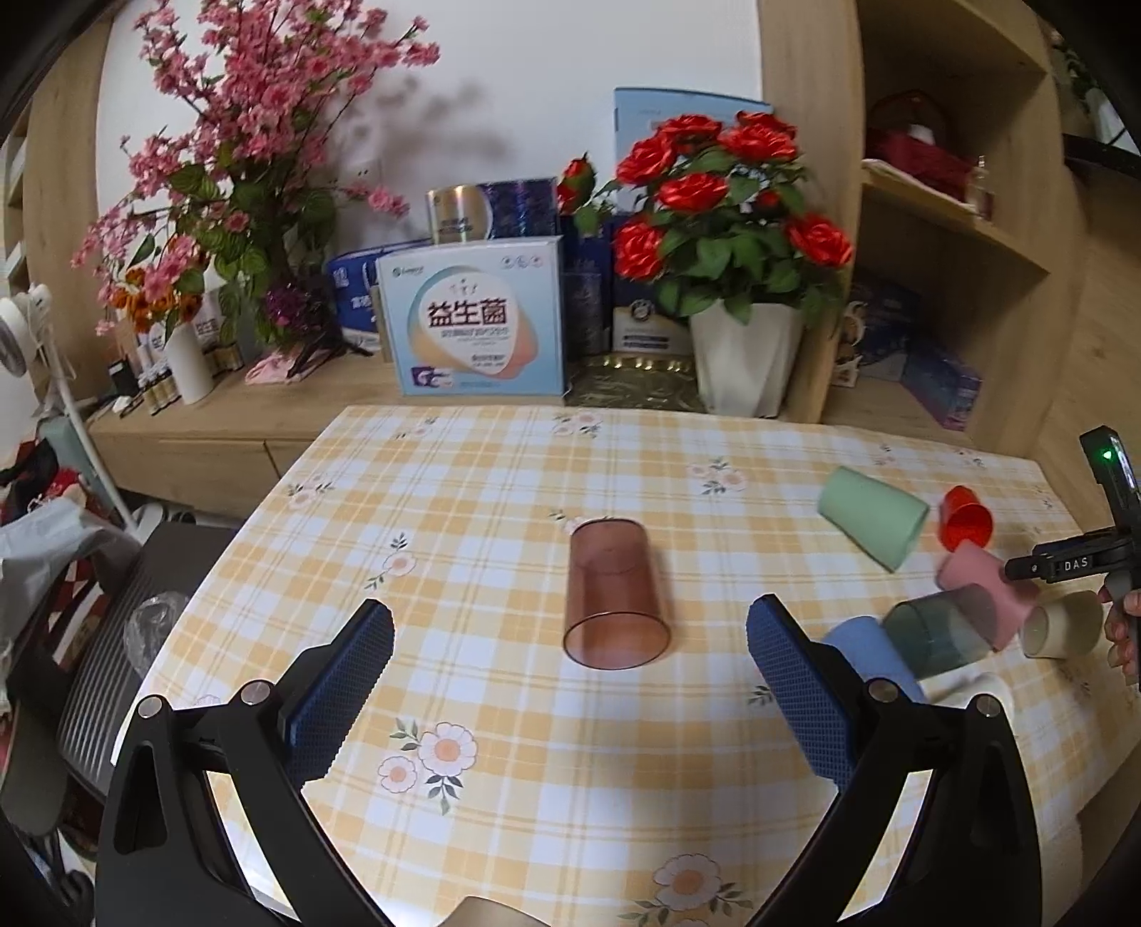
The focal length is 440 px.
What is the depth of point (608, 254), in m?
0.68
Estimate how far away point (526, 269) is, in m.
0.55
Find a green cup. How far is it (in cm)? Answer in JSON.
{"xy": [881, 516], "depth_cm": 31.9}
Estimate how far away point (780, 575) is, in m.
0.34
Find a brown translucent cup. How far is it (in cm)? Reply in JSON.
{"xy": [615, 622], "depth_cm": 25.2}
